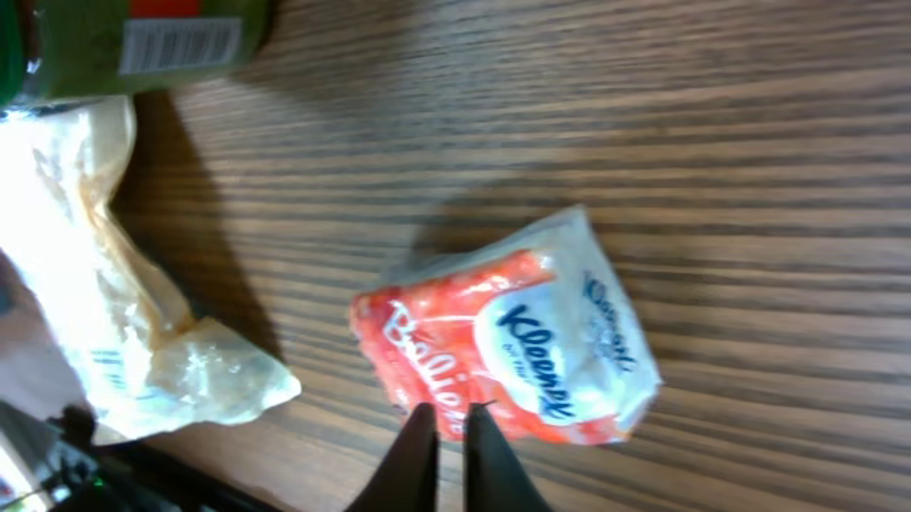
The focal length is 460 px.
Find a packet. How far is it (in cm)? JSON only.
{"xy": [501, 326], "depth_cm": 9.8}
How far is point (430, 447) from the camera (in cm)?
7.3
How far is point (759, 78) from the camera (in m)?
0.087
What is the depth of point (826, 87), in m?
0.083
